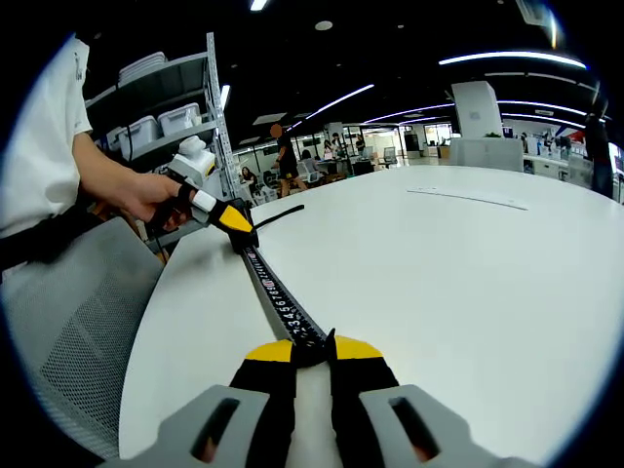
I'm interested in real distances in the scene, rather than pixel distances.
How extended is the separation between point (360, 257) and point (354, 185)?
0.509m

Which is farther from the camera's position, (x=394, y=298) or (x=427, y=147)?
(x=427, y=147)

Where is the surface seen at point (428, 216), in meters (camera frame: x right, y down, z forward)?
(0.178, -0.039, 0.291)

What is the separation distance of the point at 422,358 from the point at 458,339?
0.093 ft

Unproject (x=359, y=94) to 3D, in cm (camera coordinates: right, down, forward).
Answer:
(110.8, -373.8, 419.1)

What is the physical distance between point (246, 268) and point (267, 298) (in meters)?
0.090

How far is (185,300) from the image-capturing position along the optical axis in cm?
21.4

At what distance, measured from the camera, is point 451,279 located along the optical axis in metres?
0.150

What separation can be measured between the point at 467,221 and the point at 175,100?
2.048m

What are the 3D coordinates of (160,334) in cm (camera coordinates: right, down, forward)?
(-16.3, 9.9, 15.5)

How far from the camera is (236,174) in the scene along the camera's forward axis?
1070 mm

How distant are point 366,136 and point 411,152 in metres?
1.385

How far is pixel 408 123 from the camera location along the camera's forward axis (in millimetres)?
4911

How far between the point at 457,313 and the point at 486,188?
0.439 meters

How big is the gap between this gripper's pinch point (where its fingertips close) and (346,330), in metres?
0.020

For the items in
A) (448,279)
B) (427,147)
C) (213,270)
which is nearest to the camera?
(448,279)

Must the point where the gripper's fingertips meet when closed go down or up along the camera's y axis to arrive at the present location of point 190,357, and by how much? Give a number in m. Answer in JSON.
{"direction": "down", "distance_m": 0.034}

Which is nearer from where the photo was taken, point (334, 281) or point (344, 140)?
point (334, 281)

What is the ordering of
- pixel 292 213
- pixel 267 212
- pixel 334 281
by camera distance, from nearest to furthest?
pixel 334 281 → pixel 292 213 → pixel 267 212

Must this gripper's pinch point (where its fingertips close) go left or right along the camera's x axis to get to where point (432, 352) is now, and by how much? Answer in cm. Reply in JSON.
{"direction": "right", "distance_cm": 6.6}

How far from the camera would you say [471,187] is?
0.397m

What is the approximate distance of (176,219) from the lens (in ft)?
0.903

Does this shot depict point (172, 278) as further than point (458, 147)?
No

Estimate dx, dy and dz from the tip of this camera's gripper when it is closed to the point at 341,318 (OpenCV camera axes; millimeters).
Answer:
(16, -4, 22)

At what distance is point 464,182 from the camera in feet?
1.499

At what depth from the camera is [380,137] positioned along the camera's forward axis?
513.0cm

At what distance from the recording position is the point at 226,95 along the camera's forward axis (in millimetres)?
2667
